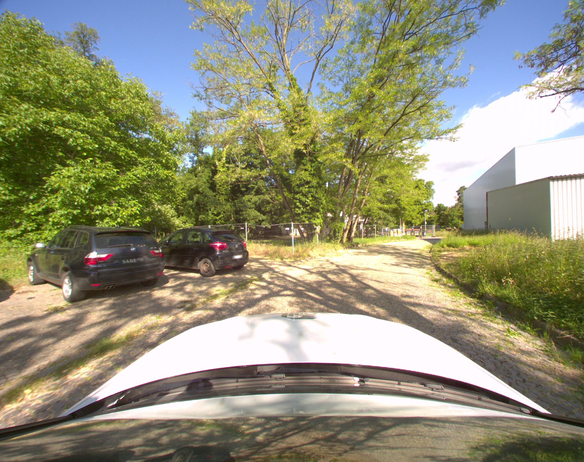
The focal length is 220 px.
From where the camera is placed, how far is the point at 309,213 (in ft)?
50.5

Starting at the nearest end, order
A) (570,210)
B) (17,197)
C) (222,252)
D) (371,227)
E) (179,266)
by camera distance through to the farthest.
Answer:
(222,252) < (179,266) < (17,197) < (570,210) < (371,227)

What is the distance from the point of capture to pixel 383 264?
393 inches

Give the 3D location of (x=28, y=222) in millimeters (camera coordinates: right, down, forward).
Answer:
(-11863, -291, 9682)

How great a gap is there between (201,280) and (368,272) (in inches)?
224

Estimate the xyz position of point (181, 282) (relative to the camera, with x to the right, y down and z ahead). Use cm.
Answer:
(-350, 159, 670)

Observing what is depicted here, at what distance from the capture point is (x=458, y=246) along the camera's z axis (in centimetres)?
1555

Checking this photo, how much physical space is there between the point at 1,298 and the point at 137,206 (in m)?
10.0

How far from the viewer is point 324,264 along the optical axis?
9757 millimetres

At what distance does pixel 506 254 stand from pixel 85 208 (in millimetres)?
16958

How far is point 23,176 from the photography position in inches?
385

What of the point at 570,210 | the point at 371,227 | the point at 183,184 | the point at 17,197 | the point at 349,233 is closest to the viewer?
the point at 17,197

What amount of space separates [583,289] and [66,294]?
9.90m

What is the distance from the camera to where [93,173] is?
980 centimetres

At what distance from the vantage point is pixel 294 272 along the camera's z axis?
820 centimetres

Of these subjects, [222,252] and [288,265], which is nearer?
[222,252]

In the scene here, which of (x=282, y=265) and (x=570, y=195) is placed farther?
(x=570, y=195)

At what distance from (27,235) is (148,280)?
9.95 m

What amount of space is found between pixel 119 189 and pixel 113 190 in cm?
56

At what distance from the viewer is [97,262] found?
4592 millimetres

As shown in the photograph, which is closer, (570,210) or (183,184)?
(570,210)

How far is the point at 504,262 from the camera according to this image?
188 inches

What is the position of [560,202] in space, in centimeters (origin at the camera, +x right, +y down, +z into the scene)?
(1611, -164, 1332)
